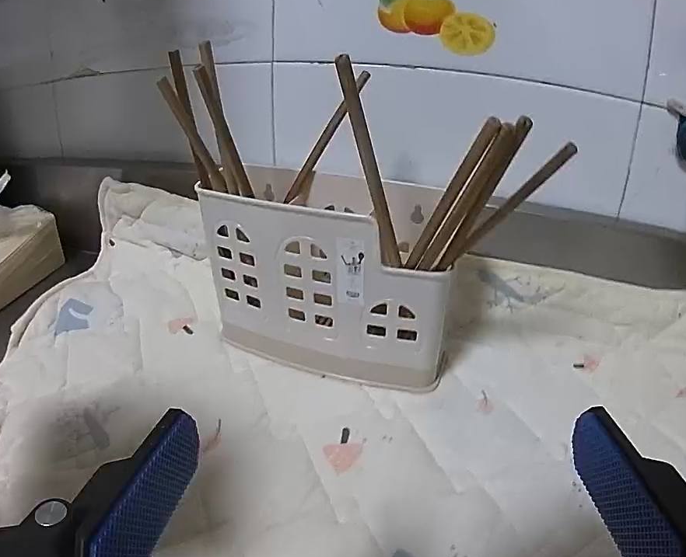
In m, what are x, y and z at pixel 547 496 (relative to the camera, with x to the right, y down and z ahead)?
(0.130, 0.143, 0.267)

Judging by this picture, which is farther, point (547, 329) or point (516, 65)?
point (547, 329)

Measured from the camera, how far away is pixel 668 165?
339mm

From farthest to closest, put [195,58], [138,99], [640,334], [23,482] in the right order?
1. [138,99]
2. [195,58]
3. [640,334]
4. [23,482]

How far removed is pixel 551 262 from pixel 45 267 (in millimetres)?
573

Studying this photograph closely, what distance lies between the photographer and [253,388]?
0.36 meters

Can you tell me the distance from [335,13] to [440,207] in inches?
9.06

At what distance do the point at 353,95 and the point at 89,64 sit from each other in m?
0.42

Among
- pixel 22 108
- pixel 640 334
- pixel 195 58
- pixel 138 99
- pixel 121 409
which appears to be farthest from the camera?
pixel 22 108

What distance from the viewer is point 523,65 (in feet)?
1.14

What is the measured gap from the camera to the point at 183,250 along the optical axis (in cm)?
48.7

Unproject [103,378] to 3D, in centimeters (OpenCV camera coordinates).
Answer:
(-20.5, 8.4, 36.4)

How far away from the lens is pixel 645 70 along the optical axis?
30.9cm

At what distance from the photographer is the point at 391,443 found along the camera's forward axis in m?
0.32

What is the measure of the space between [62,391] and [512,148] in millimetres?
379

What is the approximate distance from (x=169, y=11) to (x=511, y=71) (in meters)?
0.34

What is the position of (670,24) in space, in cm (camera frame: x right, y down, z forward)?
(26.0, -21.0, 28.1)

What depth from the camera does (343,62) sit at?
231mm

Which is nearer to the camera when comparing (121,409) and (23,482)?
(23,482)

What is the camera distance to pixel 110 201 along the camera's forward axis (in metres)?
0.49

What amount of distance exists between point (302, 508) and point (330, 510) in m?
0.02

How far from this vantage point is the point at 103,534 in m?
0.07
